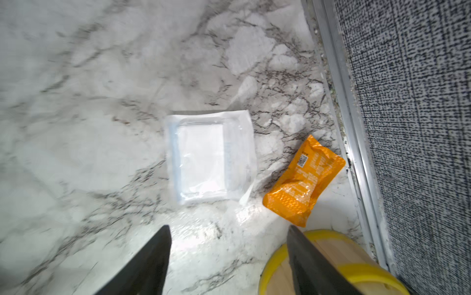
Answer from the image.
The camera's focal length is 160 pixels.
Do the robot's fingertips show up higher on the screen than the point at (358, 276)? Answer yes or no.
Yes.
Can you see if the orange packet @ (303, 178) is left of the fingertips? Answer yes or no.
No
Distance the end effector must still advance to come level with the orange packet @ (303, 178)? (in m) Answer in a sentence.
The fingertips would come level with the orange packet @ (303, 178) after a forward move of 0.092m.
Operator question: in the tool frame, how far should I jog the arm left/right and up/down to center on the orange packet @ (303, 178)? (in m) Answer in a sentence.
To line the gripper up with the orange packet @ (303, 178) in its own frame, it should move 0.085m right and 0.032m down.
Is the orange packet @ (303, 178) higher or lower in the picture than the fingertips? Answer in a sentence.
The orange packet @ (303, 178) is higher in the picture.
